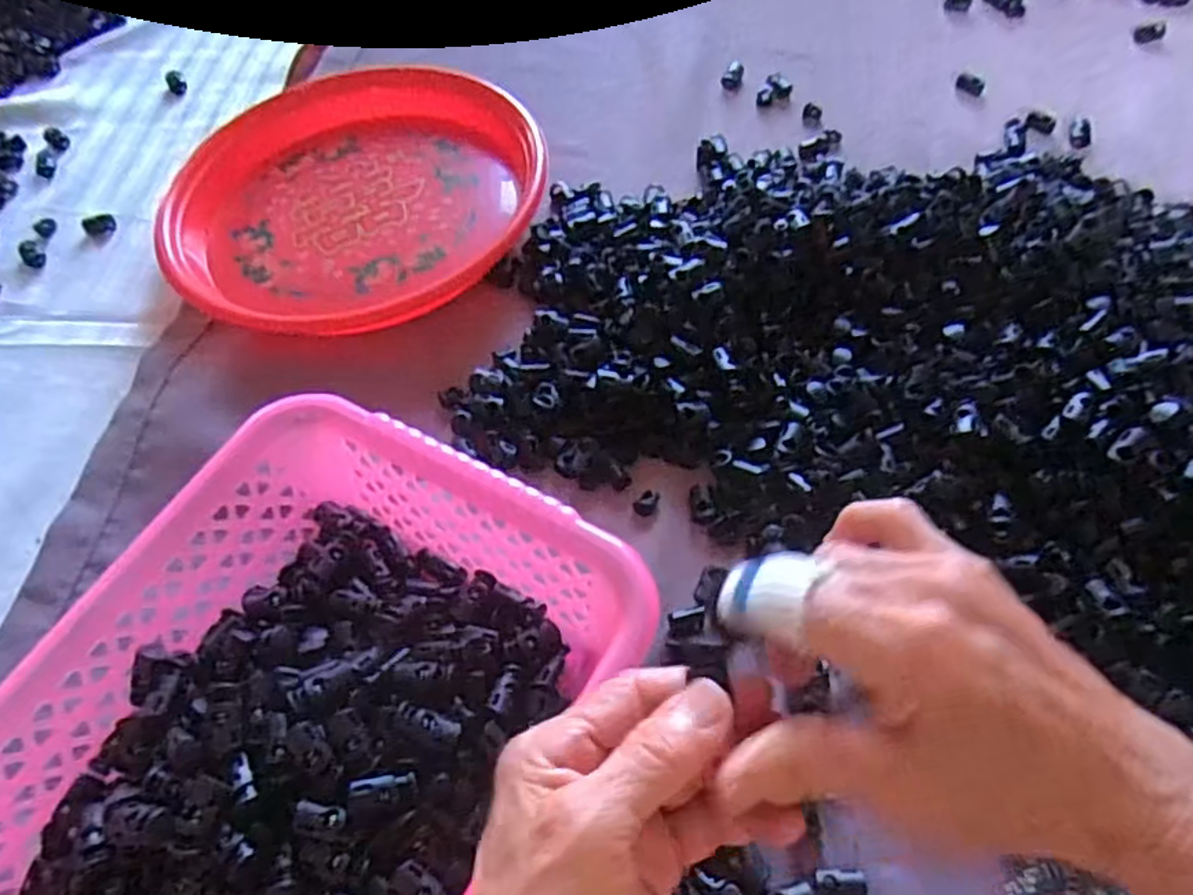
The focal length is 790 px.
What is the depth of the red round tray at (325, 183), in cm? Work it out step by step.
Edges: (161, 200), (542, 200)
Physical size ≈ 26.6 cm
Apparent size = 542 − 161 = 381 px
Distance = focal length × physical size ÷ apparent size = 790 × 26.6 ÷ 381 = 55.2 cm
